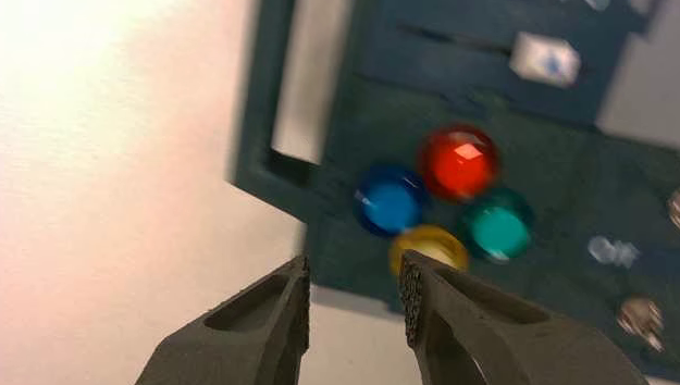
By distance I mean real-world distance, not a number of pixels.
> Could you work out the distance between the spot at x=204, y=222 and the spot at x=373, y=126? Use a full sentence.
Taking depth into account, the spot at x=204, y=222 and the spot at x=373, y=126 are 16.6 cm apart.
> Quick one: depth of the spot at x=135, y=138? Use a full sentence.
In this image, the depth of the spot at x=135, y=138 is roughly 30.7 cm.
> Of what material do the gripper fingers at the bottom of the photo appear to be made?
The gripper fingers appear to be made of dark plastic.
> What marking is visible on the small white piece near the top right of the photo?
The small white piece bears a small blue mark.
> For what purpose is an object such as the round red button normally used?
Being pressed to trigger an action
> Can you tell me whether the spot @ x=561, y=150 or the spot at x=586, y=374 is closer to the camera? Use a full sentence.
Of the spot @ x=561, y=150 and the spot at x=586, y=374, the one in front from the camera's view is the spot at x=586, y=374.
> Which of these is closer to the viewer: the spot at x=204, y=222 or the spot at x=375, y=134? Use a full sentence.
Of the spot at x=204, y=222 and the spot at x=375, y=134, nearest the camera position is the spot at x=375, y=134.
